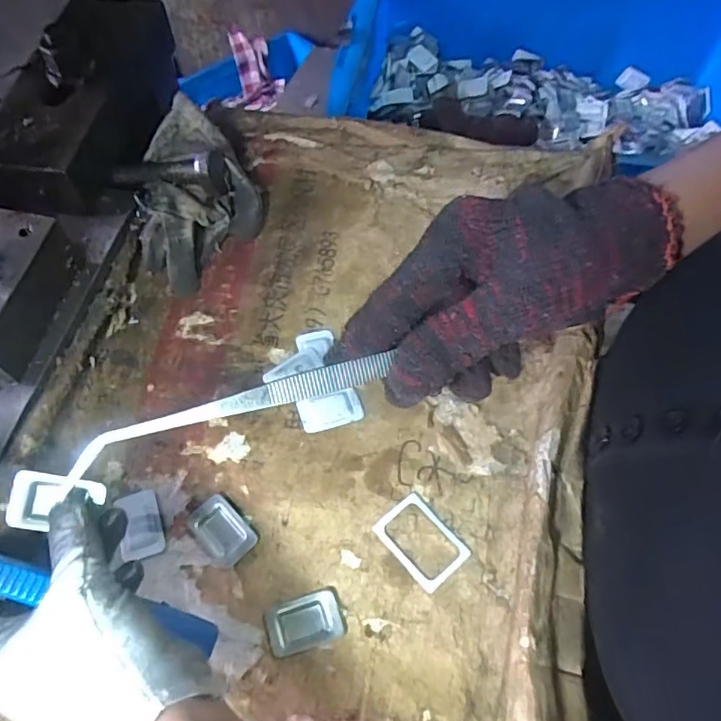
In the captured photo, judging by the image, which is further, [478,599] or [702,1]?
[702,1]

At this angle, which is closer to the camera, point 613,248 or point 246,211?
point 613,248

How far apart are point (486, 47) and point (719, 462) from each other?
2.532ft

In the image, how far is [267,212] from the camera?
0.428 metres

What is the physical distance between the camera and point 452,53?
2.723 ft

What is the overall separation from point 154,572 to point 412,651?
151 millimetres

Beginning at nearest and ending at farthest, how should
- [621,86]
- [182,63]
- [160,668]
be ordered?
[160,668], [621,86], [182,63]

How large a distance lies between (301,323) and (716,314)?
0.775ft

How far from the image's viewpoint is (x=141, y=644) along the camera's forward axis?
0.194 meters

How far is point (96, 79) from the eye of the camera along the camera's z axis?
417 mm

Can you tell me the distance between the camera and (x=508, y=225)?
10.17 inches

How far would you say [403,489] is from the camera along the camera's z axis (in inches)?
13.12

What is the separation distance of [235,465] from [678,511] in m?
0.230

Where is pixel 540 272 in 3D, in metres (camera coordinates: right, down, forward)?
(0.080, -0.039, 0.256)

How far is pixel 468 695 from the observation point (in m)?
0.276

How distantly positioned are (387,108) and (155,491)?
61.6 centimetres

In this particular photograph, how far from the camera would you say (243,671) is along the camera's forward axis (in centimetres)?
27.5

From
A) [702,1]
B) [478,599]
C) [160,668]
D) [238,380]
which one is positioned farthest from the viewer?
[702,1]

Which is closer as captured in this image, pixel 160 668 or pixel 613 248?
pixel 160 668

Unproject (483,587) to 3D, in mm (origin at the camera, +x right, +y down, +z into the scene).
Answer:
(69, 128, 307)

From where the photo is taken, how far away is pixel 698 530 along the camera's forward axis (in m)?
0.215

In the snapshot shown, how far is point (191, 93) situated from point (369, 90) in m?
0.928

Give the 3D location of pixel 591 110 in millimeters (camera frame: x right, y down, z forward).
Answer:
(312, -339, 806)
